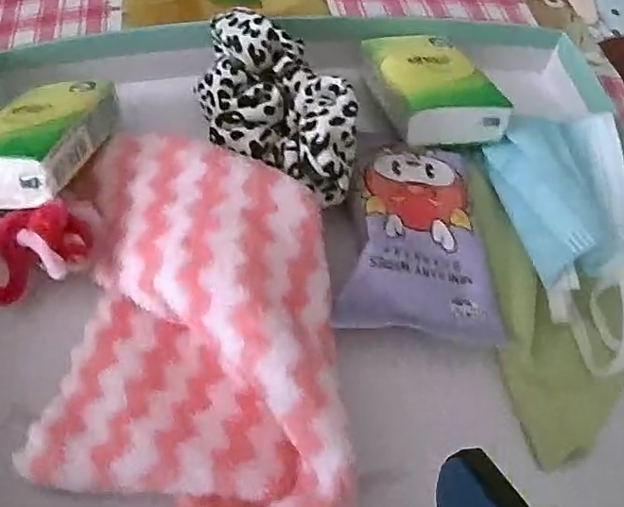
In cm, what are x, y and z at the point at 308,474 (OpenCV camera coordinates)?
(0.1, 6.4, 16.1)

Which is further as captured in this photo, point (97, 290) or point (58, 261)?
point (97, 290)

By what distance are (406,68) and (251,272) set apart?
0.12m

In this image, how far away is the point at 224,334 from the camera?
0.541ft

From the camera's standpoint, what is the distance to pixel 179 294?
17.1cm

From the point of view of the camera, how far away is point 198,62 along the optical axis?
0.841 ft

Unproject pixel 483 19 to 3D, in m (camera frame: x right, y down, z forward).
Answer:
(0.107, -0.137, 0.317)

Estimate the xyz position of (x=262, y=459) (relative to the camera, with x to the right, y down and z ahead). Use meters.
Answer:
(-0.013, 0.061, 0.165)

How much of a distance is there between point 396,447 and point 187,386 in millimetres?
74

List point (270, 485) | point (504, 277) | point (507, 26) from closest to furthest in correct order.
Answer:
1. point (270, 485)
2. point (504, 277)
3. point (507, 26)

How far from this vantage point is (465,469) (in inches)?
3.86

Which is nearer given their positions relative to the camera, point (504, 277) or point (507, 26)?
point (504, 277)

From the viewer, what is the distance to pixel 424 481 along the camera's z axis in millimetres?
185

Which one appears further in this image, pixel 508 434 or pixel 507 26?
pixel 507 26

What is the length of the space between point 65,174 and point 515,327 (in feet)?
0.56

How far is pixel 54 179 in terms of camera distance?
0.602 feet

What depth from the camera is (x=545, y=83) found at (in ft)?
0.96

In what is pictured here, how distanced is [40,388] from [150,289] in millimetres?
56

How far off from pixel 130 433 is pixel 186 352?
0.120ft

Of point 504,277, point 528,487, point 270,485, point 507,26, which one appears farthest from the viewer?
point 507,26

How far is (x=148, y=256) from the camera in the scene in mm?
180

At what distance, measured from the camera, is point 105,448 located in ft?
0.53

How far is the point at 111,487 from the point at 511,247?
0.17 metres
